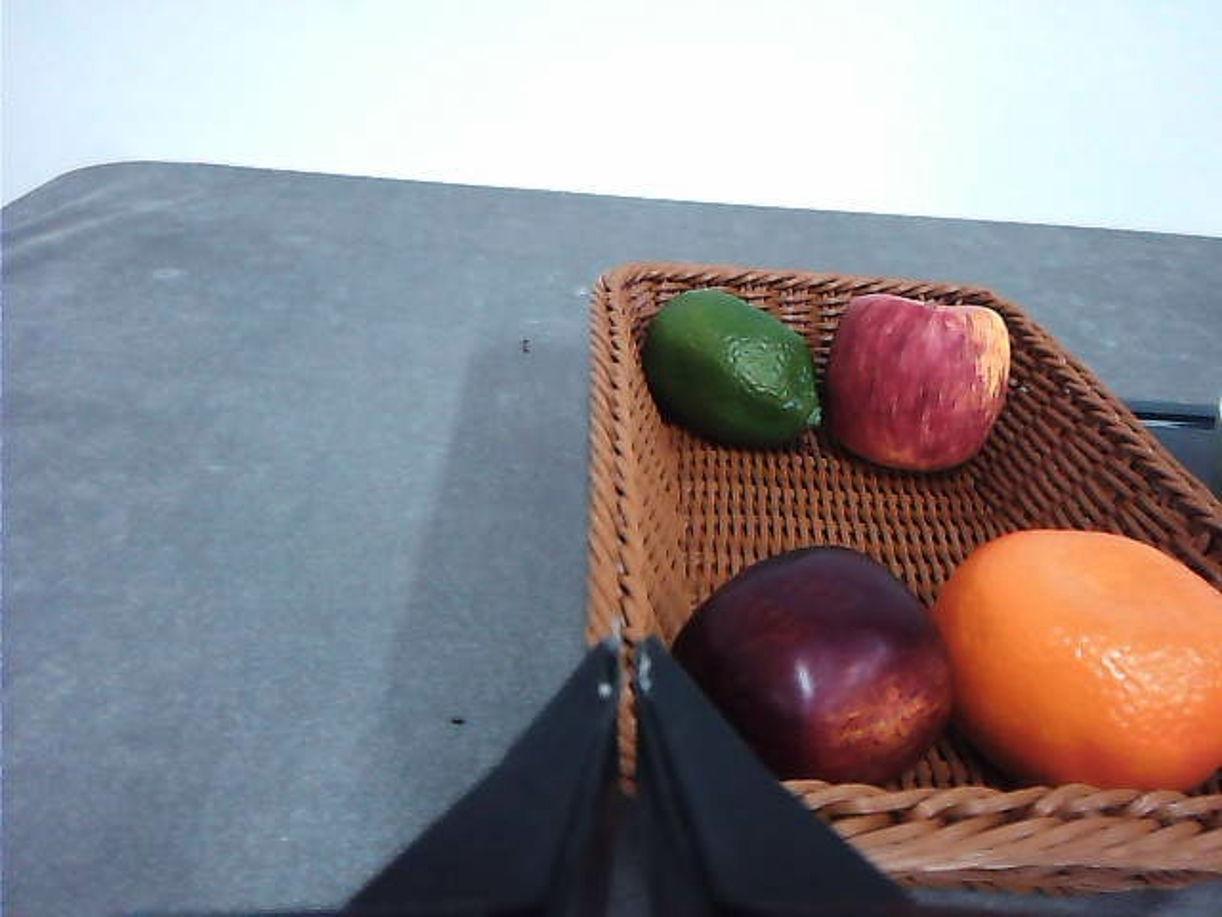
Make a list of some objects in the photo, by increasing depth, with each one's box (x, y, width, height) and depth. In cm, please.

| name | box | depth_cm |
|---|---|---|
| red apple | [672, 546, 279, 237] | 19.6 |
| orange fruit | [932, 531, 290, 258] | 20.6 |
| brown wicker basket | [588, 264, 634, 626] | 32.2 |
| red apple | [825, 294, 185, 176] | 33.0 |
| green avocado | [642, 288, 179, 159] | 34.7 |

